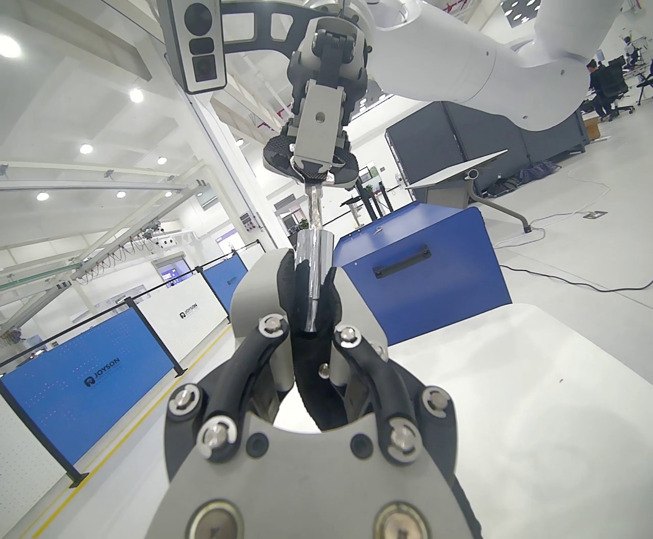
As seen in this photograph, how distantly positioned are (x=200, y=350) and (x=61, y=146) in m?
4.067

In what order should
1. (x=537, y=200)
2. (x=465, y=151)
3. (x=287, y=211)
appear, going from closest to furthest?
(x=537, y=200) < (x=465, y=151) < (x=287, y=211)

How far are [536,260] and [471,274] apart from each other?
1.600m

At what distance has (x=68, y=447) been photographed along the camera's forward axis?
1.869m

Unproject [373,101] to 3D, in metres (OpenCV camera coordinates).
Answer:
(1.485, -4.204, 5.814)

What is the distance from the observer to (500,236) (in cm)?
225.2

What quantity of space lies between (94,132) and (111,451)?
483.5cm

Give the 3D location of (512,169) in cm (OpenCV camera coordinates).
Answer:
(284.8, -147.9, 330.6)

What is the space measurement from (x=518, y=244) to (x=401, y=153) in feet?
7.815

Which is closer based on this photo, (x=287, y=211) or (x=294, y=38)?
(x=294, y=38)

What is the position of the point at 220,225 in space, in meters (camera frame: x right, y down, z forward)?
(-2.470, -1.305, 6.535)

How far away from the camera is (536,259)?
5.405 feet

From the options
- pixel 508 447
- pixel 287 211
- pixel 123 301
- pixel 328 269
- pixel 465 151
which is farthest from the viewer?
pixel 287 211

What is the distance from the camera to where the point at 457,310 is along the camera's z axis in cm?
60.1

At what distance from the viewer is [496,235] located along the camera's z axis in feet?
7.559

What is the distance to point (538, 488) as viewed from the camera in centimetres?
22.7

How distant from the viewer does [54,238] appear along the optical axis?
490.8 centimetres

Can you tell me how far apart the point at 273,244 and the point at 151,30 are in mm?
4408

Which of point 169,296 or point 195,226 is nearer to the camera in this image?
point 169,296

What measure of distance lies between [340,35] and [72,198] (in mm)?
6490

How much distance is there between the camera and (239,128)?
590.4 cm

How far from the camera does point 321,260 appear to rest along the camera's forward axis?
0.403 ft

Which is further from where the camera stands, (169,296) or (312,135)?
(169,296)
